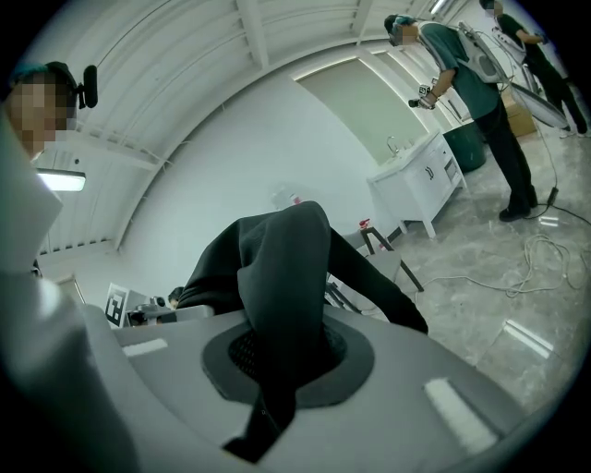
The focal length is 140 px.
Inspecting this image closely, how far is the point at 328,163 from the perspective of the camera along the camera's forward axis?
156.8 cm

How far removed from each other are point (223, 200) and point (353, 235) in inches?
57.43

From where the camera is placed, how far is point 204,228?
5.129ft

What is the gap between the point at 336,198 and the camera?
1598 mm

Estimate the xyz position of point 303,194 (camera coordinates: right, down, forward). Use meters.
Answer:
(0.106, -0.457, 1.569)

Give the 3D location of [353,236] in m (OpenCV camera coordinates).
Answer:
(0.496, 0.023, 1.122)

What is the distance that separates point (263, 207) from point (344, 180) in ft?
3.377

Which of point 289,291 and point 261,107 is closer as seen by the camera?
point 289,291

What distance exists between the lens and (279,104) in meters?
1.500

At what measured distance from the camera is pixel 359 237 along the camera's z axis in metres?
1.115

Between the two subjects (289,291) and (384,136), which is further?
(384,136)

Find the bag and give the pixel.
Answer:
(283, 269)

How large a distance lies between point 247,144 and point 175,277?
203.4 cm

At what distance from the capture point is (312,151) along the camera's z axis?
1.549m

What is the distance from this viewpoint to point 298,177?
5.105 feet

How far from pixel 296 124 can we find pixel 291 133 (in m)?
0.168

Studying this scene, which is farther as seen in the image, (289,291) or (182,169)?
(182,169)

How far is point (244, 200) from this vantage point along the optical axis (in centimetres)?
155.2
